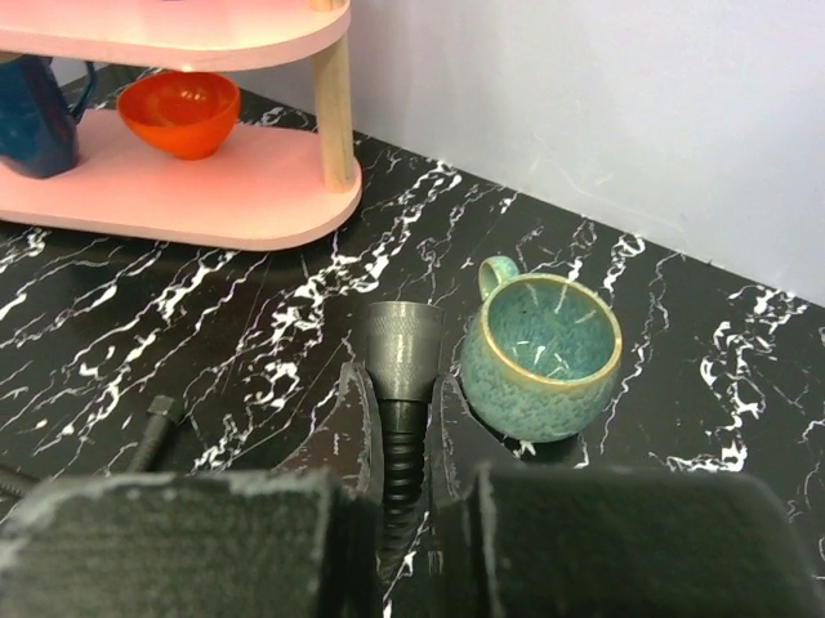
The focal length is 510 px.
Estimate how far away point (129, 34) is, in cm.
32.8
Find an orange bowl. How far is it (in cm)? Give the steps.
Position in the image: (182, 112)
Opposite edges: (118, 112), (236, 117)
Size in pixels = √((236 − 118)² + (117 − 112)²) = 118 px
Actual size ≈ 10.7 cm
Distance from the camera = focal length × actual size ÷ size in pixels = 510 × 10.7 ÷ 118 = 46.2 cm
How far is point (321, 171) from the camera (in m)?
0.510
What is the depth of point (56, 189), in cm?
47.6
